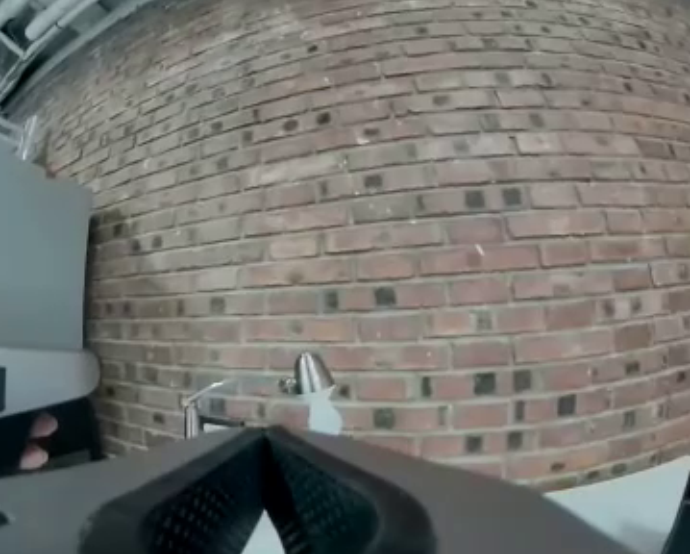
I'm trying to figure out how much farther back the surface at 271,56 is than the surface at 358,276. Any idea?
Answer: about 9 centimetres
What is the direct line distance between the surface at 125,50 and the surface at 383,249?
Answer: about 126 centimetres
Which is farther out, the surface at 125,50 or the surface at 383,249?
Answer: the surface at 125,50
Please report the distance between the lens and the surface at 425,145.
Answer: about 59 centimetres
Give me the depth of the surface at 437,127.
Answer: about 60 centimetres
How far away from the viewer does the surface at 72,124 sit?
Answer: about 75 centimetres
how far the surface at 425,145 from the surface at 358,276
Answer: about 31 centimetres
how far between the surface at 72,124 and the surface at 271,56
Answer: about 88 centimetres
